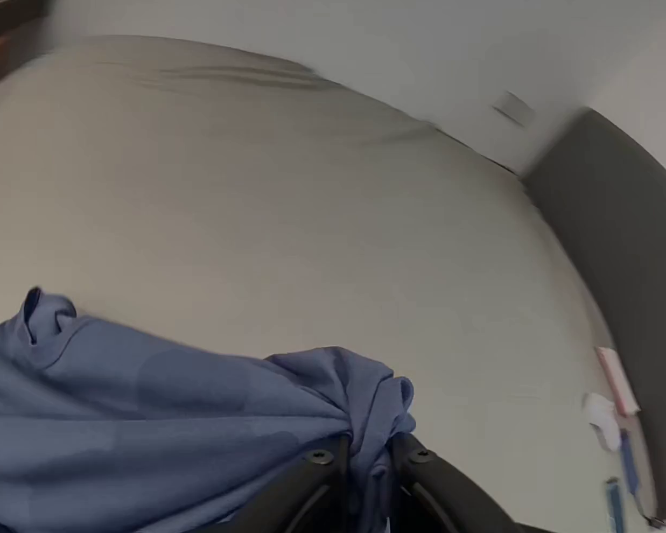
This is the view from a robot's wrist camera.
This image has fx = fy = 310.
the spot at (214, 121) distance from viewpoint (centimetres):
55.6
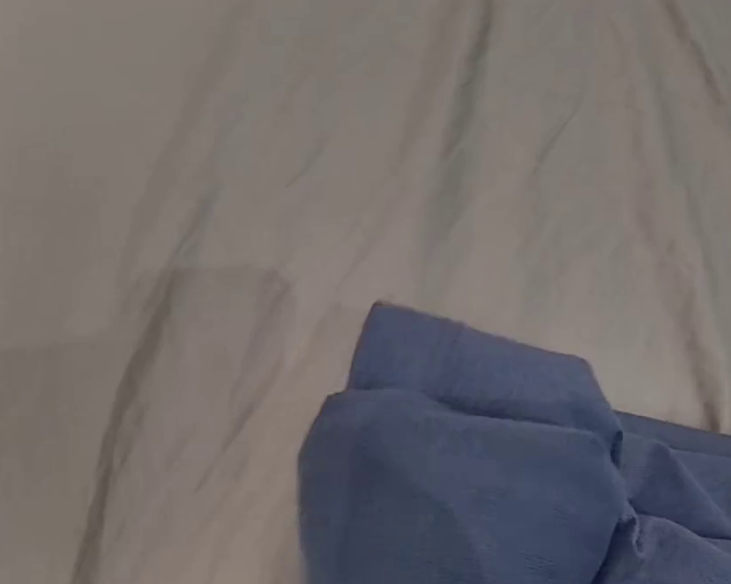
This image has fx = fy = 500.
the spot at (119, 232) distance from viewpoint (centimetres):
14.4
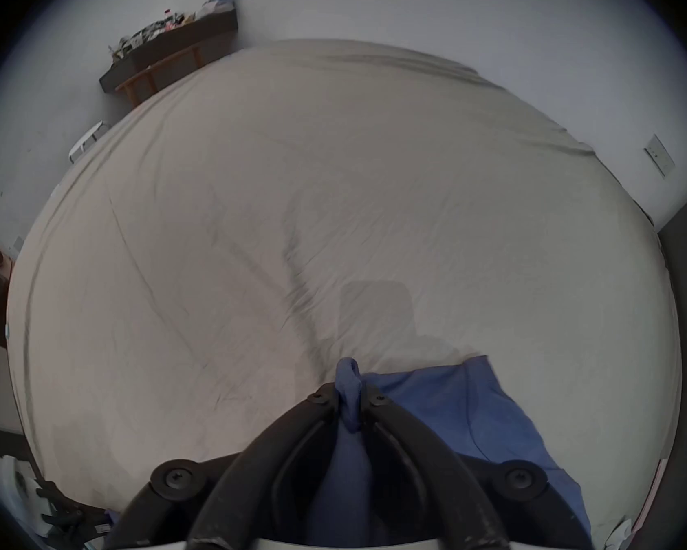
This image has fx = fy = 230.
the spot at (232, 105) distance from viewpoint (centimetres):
32.5
